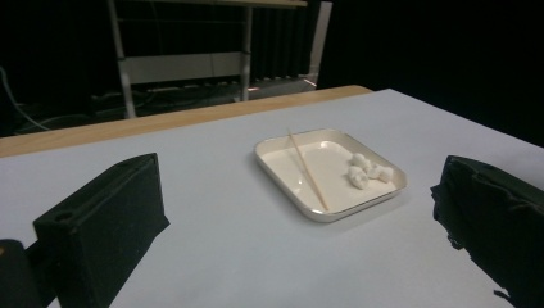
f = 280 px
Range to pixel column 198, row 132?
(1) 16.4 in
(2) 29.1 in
(1)
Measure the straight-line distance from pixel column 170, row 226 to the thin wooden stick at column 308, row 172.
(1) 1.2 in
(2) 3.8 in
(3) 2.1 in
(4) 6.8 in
(4)
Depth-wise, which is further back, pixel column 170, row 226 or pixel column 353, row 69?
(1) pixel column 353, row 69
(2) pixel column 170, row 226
(1)
